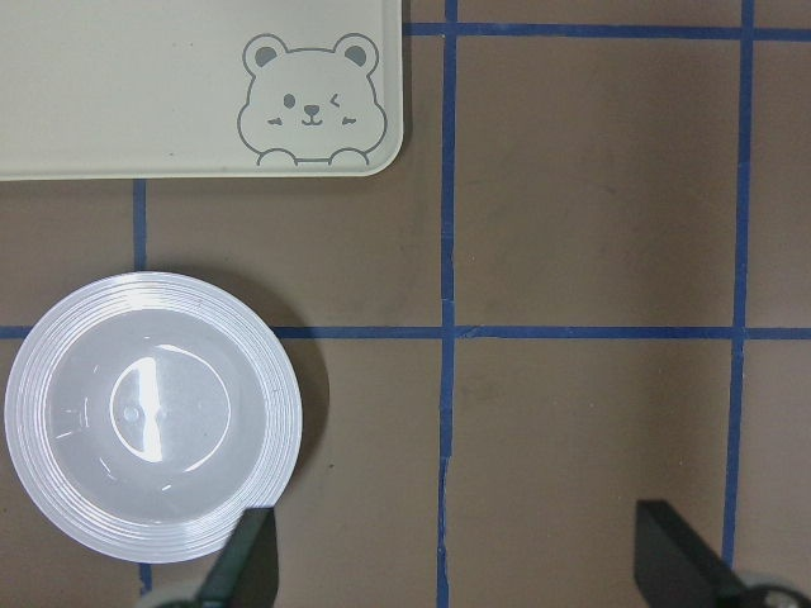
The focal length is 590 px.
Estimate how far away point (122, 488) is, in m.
0.463
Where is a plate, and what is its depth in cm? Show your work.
Position in the image: (153, 399)
Endpoints: (39, 506), (264, 324)
Span in the image = sqrt((264 - 39)^2 + (506 - 324)^2) = 289 px
Actual span ≈ 22.2 cm
Distance = focal length * actual span / span in the image = 590 * 22.2 / 289 = 45.3 cm
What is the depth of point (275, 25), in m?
0.455
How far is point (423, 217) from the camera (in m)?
0.470
